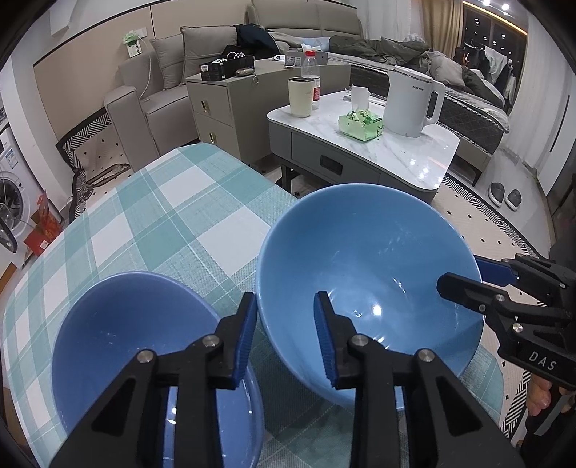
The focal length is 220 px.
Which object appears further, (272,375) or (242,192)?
(242,192)

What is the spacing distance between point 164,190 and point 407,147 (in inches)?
24.95

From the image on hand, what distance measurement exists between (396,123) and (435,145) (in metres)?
0.162

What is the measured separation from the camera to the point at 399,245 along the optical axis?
181mm

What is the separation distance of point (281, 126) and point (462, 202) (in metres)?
1.017

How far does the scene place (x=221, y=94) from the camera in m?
0.658

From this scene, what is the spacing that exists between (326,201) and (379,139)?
0.532 metres

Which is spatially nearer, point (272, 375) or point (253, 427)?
point (253, 427)

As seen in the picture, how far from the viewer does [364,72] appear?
1.139 metres

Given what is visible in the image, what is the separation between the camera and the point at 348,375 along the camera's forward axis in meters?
0.062

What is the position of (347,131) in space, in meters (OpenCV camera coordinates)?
(0.168, -0.290, 0.570)

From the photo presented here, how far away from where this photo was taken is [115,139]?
1331mm

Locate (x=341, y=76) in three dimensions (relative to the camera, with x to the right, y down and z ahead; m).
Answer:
(0.268, -0.792, 0.896)

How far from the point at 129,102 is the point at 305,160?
96.5 centimetres

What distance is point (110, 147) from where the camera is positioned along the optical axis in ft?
4.371

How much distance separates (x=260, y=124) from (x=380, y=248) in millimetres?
760

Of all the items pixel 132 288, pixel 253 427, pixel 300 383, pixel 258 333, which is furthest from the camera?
pixel 258 333

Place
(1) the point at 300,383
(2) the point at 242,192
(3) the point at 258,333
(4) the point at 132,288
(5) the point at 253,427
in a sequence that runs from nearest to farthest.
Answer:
(5) the point at 253,427 < (4) the point at 132,288 < (1) the point at 300,383 < (3) the point at 258,333 < (2) the point at 242,192

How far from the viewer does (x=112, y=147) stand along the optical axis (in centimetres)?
134.6

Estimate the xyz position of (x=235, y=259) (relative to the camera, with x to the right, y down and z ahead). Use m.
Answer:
(-0.057, 0.028, 0.237)

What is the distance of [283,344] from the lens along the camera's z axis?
0.362 feet

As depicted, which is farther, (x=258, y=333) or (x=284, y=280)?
(x=258, y=333)

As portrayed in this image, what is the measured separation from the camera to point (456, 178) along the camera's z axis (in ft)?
3.522
